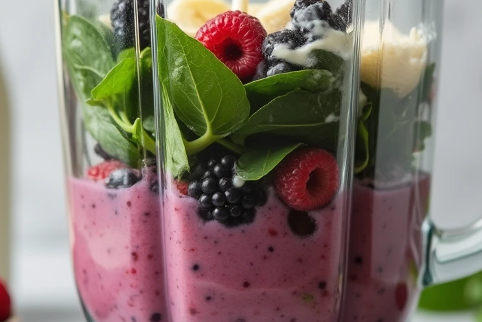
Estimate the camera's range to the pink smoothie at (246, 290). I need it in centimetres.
53.9

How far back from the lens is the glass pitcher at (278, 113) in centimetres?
52.1

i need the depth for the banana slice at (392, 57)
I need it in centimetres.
55.1

